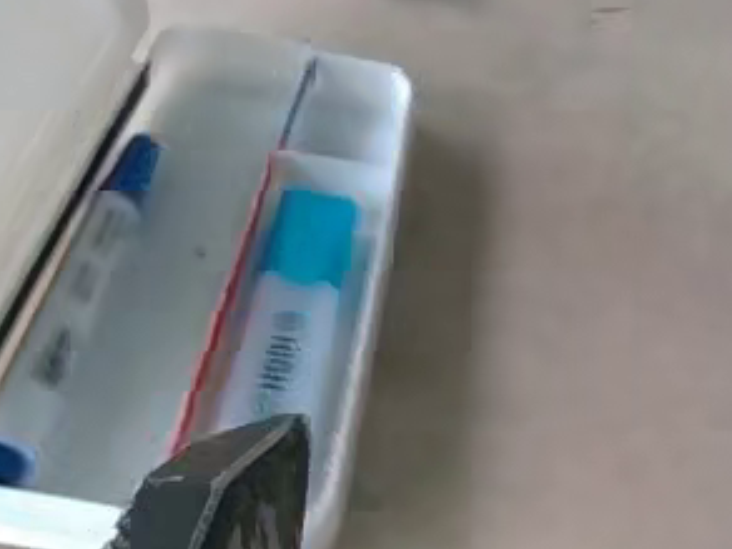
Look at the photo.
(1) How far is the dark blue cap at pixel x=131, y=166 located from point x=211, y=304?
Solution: The dark blue cap at pixel x=131, y=166 and point x=211, y=304 are 5.0 centimetres apart.
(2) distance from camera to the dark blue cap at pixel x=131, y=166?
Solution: The camera depth at the dark blue cap at pixel x=131, y=166 is 27.9 centimetres.
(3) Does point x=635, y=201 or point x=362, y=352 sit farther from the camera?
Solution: From the camera's viewpoint, the farther of point x=635, y=201 and point x=362, y=352 is point x=635, y=201.
